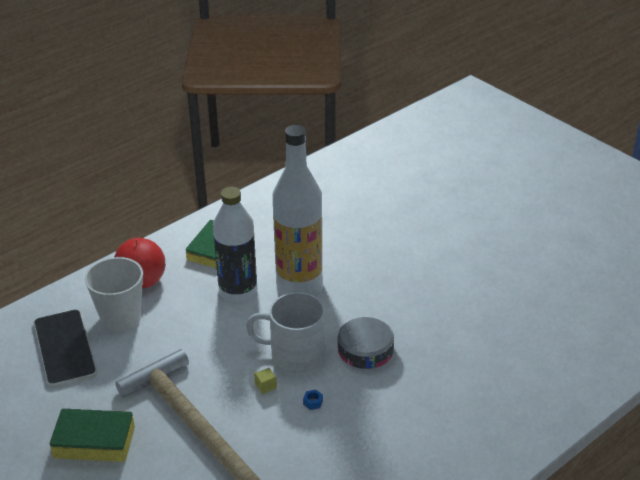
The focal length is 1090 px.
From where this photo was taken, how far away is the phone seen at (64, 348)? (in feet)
Roughly 5.4 feet
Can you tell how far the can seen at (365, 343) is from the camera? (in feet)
Roughly 5.3 feet
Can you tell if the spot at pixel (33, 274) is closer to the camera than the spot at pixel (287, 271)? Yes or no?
No
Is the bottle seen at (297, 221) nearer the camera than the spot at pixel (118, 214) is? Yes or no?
Yes
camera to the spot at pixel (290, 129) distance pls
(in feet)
Roughly 5.2 feet
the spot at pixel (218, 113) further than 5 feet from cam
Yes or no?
Yes
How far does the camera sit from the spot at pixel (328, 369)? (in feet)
Roughly 5.3 feet
